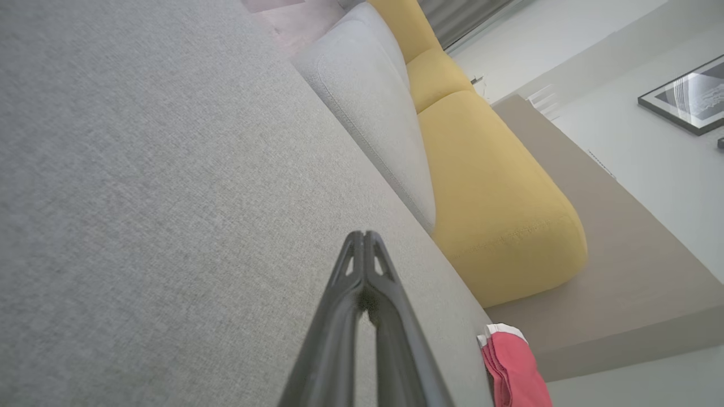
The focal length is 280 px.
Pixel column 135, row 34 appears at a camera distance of 7.0 inches.
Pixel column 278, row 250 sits 7.8 inches from the camera.
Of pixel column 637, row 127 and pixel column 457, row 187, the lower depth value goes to pixel column 457, row 187.
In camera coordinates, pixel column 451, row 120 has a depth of 51.0 inches.
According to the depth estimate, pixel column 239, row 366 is 5.9 inches from the camera.
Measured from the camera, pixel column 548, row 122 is 53.6 inches away.
